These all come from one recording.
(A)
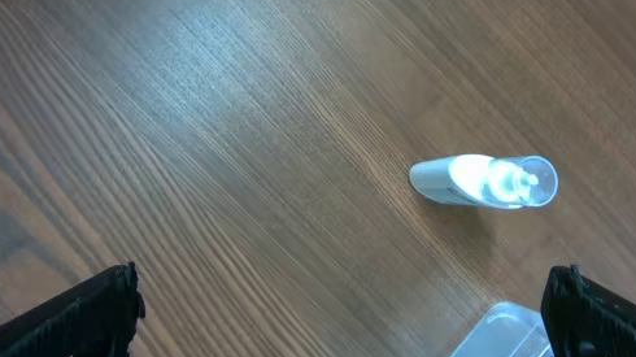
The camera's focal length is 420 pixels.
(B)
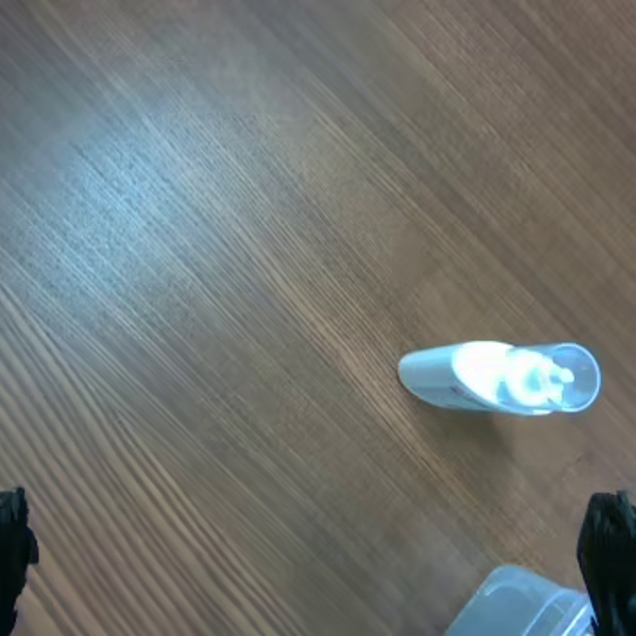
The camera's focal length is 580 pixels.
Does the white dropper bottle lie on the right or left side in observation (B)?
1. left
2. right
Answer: 2
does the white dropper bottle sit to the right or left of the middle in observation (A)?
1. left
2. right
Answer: 2
